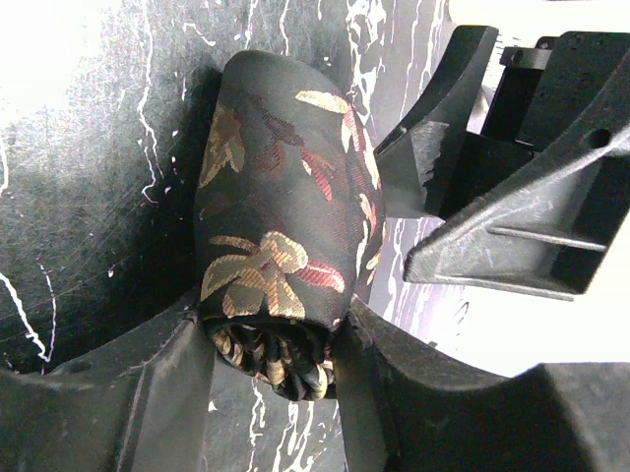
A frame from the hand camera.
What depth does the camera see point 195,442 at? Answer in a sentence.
It's about 102 millimetres away.
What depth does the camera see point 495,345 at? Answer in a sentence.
It's about 723 millimetres away.
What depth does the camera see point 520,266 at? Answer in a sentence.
It's about 182 millimetres away.
